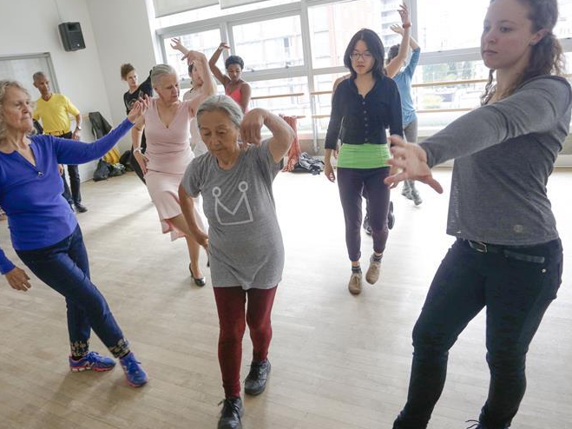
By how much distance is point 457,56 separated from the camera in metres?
5.35

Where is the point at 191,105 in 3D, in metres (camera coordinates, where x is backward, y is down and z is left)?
(-2.77, -0.70, 0.60)

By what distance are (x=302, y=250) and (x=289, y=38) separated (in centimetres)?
426

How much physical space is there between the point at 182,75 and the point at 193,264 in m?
5.67

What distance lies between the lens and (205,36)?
7.43 meters

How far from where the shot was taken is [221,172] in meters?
1.70

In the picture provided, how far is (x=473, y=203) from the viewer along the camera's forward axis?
118 centimetres

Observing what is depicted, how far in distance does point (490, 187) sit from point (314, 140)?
224 inches

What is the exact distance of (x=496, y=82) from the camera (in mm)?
1205

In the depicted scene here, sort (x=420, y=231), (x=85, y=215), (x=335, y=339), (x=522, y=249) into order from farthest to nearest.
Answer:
(x=85, y=215) > (x=420, y=231) > (x=335, y=339) > (x=522, y=249)

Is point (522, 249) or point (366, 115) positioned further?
point (366, 115)

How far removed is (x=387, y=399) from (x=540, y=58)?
4.87 feet

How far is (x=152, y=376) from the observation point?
2.28m

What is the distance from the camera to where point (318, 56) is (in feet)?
21.1

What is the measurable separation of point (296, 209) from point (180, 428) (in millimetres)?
2974

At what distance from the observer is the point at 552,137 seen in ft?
3.45

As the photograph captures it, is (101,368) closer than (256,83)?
Yes

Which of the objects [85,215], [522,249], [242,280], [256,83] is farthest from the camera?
[256,83]

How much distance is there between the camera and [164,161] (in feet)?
9.48

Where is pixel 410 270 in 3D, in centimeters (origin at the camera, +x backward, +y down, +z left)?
(-301, 40, -90)

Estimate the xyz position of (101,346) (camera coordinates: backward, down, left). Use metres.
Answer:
(-2.66, 0.80, 1.11)

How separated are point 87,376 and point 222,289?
3.94ft

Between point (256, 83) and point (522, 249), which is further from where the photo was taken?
point (256, 83)
